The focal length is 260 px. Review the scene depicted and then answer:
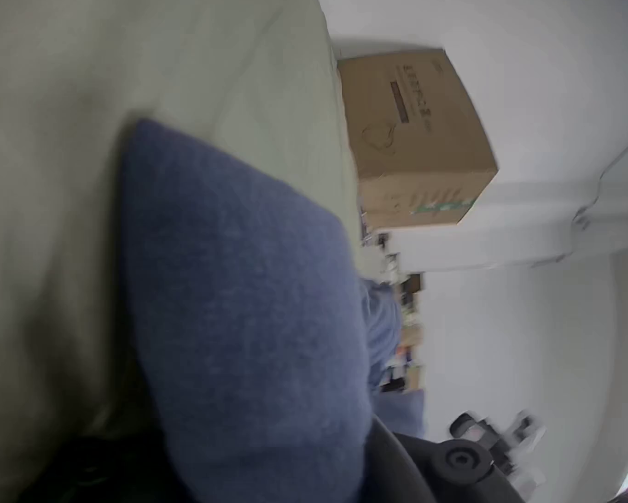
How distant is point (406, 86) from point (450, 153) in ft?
1.03

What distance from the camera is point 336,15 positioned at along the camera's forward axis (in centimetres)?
73.2

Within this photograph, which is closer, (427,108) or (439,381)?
(427,108)

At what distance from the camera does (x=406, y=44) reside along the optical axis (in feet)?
2.79

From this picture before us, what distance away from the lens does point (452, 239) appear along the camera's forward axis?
3.02m

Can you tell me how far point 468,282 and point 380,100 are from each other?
299.6 cm

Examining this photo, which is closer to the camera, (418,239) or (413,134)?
(413,134)

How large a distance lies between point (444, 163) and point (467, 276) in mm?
2900

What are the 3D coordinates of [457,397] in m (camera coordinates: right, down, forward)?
(1.943, 1.872, 2.800)

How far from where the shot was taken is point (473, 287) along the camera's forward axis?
9.919 feet

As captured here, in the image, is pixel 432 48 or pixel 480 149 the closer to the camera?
pixel 480 149

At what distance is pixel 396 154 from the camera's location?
2.502ft

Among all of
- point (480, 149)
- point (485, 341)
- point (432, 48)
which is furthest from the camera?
point (485, 341)

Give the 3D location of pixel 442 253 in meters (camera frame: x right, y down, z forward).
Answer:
(1.613, 0.039, 3.066)

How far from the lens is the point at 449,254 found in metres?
3.05

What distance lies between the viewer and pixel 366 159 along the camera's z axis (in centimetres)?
78.3

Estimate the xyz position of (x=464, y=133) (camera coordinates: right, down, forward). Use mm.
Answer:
(503, -369, 714)

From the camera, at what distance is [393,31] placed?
31.46 inches

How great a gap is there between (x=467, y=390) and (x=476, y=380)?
0.583 ft

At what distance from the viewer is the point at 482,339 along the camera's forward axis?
2.87 m

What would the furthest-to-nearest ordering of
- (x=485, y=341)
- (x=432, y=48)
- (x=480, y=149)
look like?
(x=485, y=341) → (x=432, y=48) → (x=480, y=149)

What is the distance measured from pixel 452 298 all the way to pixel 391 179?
2.89 m

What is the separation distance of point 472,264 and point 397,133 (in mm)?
2856
